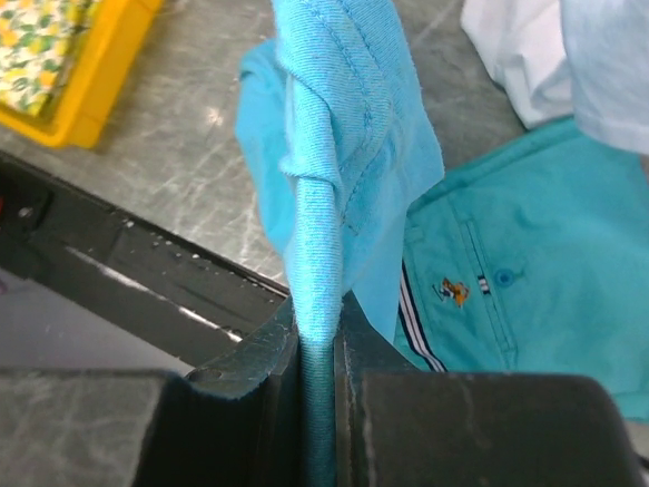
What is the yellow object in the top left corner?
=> A yellow plastic bin or tray
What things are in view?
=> Several blue, teal and white pieces of fabric, a yellow container with patterned fabric, a grey marbled surface and a dark gripper.
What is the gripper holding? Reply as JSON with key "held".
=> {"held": "light blue cloth"}
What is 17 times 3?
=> 51
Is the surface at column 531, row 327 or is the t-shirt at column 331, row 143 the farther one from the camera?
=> The surface at column 531, row 327
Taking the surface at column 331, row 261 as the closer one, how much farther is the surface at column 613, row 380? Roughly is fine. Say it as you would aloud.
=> Two hundred eighty millimetres
